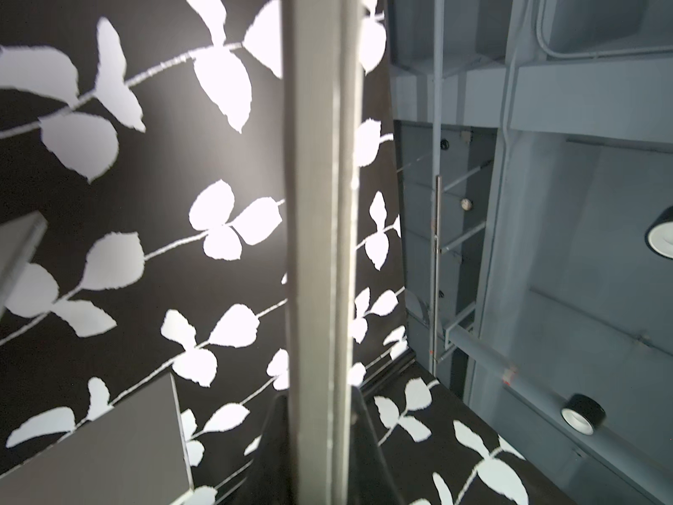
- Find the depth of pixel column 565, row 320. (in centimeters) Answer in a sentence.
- Pixel column 565, row 320 sits 273.4 cm from the camera.
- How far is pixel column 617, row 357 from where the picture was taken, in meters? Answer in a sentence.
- The camera is separated from pixel column 617, row 357 by 2.528 m.
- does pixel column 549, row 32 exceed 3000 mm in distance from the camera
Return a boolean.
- false
